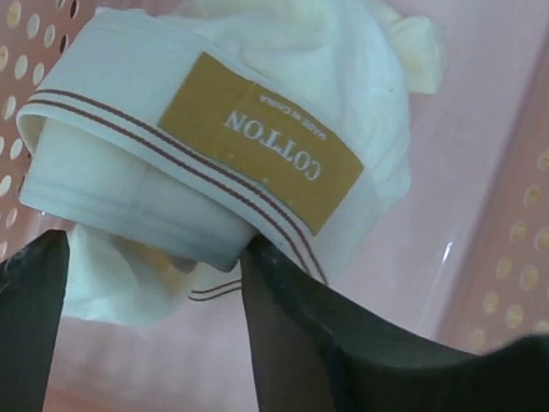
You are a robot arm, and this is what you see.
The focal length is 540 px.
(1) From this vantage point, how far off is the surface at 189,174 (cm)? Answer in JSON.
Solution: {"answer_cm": 12.4}
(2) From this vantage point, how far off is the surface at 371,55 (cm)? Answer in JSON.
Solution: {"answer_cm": 15.7}
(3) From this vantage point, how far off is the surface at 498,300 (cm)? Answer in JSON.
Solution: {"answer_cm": 22.5}
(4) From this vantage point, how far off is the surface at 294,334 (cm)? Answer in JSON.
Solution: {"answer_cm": 8.6}
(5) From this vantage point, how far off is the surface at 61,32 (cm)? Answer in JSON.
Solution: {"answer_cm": 19.3}
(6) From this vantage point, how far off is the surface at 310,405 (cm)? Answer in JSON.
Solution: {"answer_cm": 7.8}
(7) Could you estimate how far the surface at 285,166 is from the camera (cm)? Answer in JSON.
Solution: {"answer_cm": 13.5}
